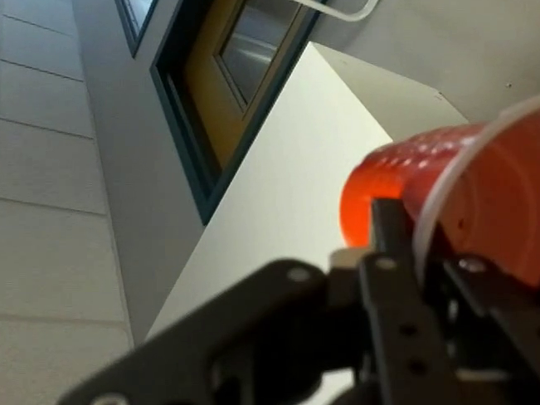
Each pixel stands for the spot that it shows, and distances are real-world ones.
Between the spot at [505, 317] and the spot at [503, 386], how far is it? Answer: Just about 1.2cm.
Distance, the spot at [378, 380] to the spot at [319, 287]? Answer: Best guess: 3.1cm.
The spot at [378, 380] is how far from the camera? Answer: It's roughly 9.0cm from the lens.
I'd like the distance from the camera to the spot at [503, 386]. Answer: 9.6cm or so.
